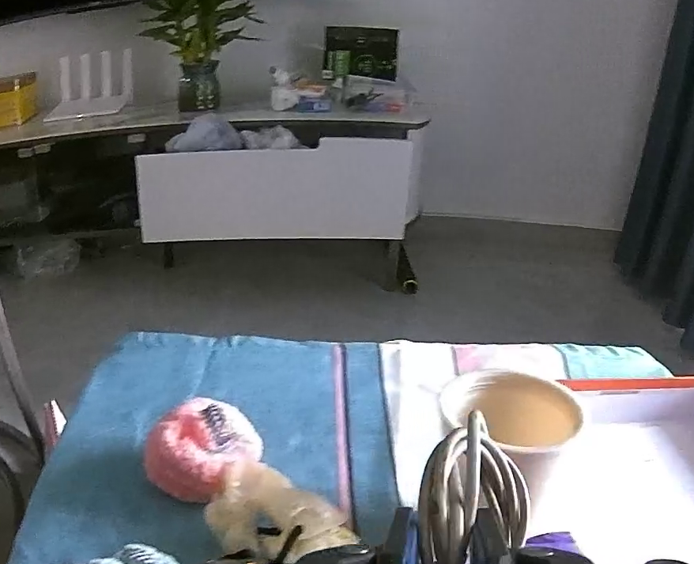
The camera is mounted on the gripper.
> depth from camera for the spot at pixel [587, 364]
2 ft
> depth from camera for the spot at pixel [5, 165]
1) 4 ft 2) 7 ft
1
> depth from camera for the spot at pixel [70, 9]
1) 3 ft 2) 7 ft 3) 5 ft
3
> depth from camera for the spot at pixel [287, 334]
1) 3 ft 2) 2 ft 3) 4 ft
3
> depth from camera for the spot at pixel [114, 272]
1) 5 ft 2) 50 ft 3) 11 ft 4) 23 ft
1
